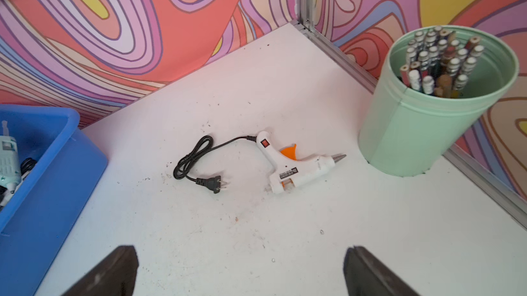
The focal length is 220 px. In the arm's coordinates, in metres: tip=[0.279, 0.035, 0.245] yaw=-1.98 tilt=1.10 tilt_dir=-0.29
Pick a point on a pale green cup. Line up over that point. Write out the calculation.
Pale green cup: at (414, 123)
Where the gripper would land: (286, 288)
Error right in the image ≈ 0.159 m
Error up in the image ≈ 0.132 m
Image right, in the arm's axes = (cos(yaw), sin(yaw)) = (cos(-1.98), sin(-1.98)) = (-0.398, -0.917)
Image up, in the arm's axes = (-sin(yaw), cos(yaw)) = (0.917, -0.398)
Move = error right × image right + error up × image up = 0.159 × (-0.398, -0.917) + 0.132 × (0.917, -0.398) = (0.058, -0.198) m
Target = tip + move = (0.279, 0.035) + (0.058, -0.198) = (0.337, -0.163) m
Length of the move = √(0.058² + (-0.198)²) = 0.206 m
Lined up before the move (within 0.02 m)? 0.206 ≥ 0.02, so no
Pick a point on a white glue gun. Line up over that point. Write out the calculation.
White glue gun: at (294, 172)
Where the gripper would land: (286, 288)
Error right in the image ≈ 0.028 m
Error up in the image ≈ 0.143 m
Image right, in the arm's axes = (cos(yaw), sin(yaw)) = (cos(-1.98), sin(-1.98)) = (-0.398, -0.917)
Image up, in the arm's axes = (-sin(yaw), cos(yaw)) = (0.917, -0.398)
Move = error right × image right + error up × image up = 0.028 × (-0.398, -0.917) + 0.143 × (0.917, -0.398) = (0.120, -0.083) m
Target = tip + move = (0.279, 0.035) + (0.120, -0.083) = (0.399, -0.048) m
Length of the move = √(0.120² + (-0.083)²) = 0.146 m
Lined up before the move (within 0.02 m)? 0.146 ≥ 0.02, so no
